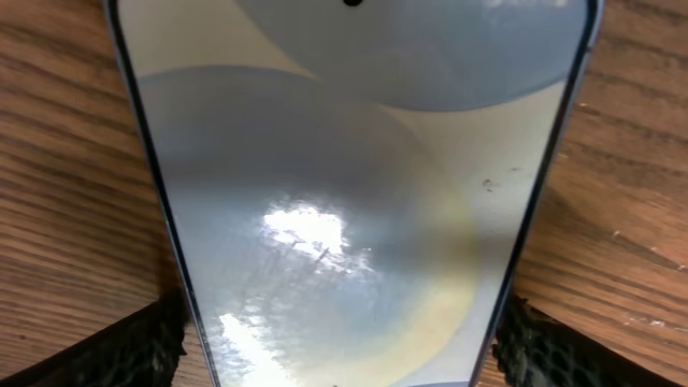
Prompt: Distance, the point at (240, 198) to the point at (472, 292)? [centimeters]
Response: 5.7 cm

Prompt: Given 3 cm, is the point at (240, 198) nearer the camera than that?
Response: No

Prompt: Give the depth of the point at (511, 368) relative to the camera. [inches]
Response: 3.7 in

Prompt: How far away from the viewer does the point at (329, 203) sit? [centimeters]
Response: 7.1 cm

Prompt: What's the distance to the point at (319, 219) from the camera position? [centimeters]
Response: 7.3 cm

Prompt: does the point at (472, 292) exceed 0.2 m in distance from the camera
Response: No

